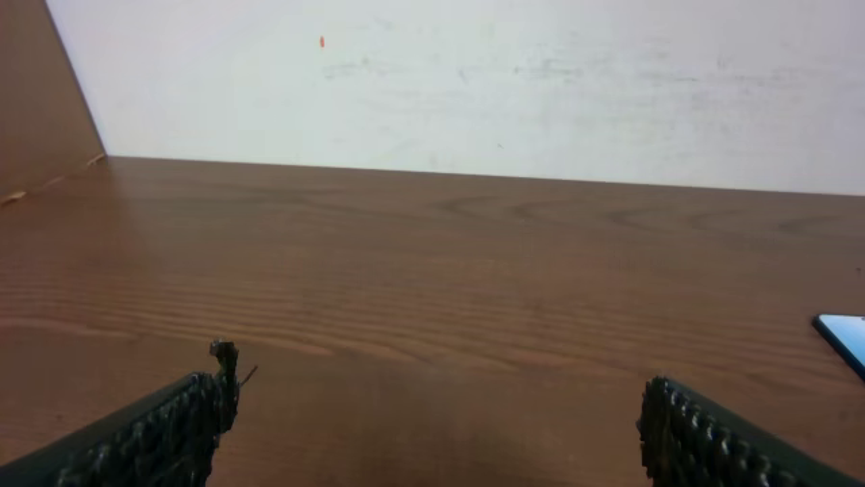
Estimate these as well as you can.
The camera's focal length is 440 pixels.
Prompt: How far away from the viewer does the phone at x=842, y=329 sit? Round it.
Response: Roughly 35 cm.

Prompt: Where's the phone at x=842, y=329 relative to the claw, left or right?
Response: Right.

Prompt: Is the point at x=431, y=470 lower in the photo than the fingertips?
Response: Yes.

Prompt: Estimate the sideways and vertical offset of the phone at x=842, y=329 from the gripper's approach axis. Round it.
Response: 32 cm right, 14 cm down.

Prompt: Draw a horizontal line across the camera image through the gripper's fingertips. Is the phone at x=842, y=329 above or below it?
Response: Above.

